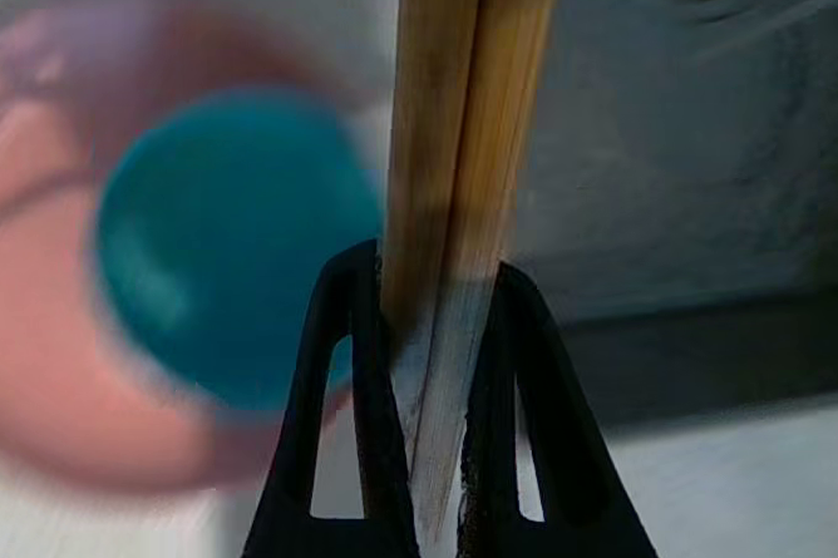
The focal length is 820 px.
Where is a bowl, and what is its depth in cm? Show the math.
Location: (223, 236)
Edge pixels: (157, 364), (304, 94)
Size in pixels = √((304 - 157)² + (364 - 94)²) = 307 px
Physical size ≈ 11.0 cm
Depth = focal length · physical size / size in pixels = 820 · 11.0 / 307 = 29.4 cm
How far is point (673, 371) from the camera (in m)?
0.46
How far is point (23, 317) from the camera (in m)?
0.33
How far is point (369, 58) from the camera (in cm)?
35.0
